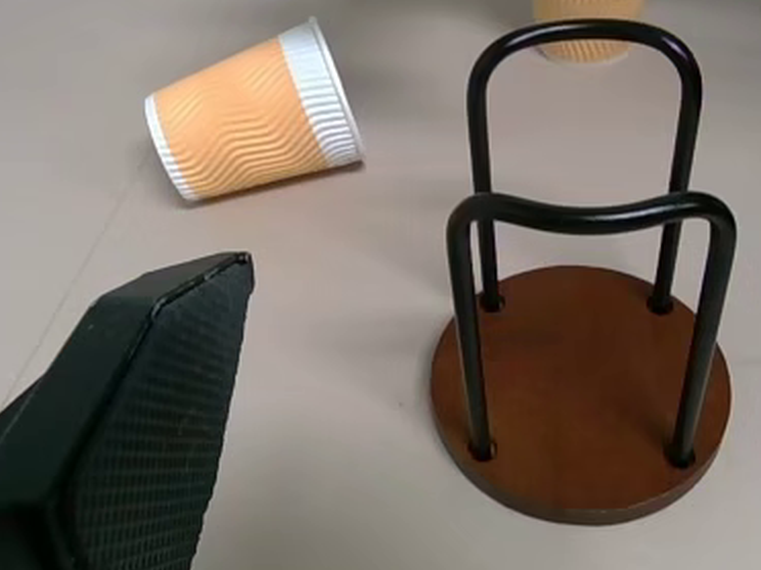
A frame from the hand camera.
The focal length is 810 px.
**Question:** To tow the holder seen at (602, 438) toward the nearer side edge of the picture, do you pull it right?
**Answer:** yes

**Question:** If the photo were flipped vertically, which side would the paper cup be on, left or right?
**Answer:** left

